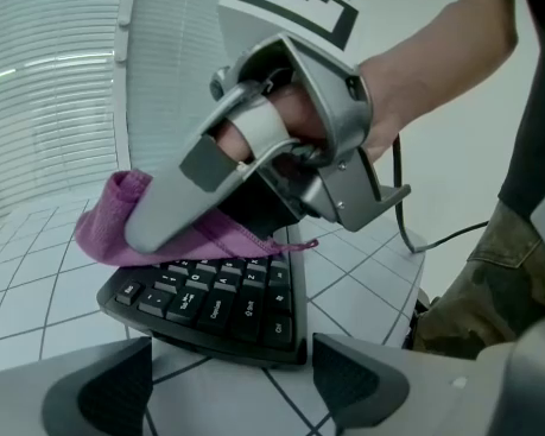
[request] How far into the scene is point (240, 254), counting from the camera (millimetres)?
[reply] 136
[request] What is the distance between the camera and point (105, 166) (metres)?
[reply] 0.369
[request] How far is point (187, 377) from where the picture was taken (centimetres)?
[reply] 6.9
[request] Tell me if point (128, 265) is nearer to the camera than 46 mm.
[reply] no
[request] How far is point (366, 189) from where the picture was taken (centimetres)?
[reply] 12.6
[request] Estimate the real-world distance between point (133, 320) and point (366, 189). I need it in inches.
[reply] 6.9
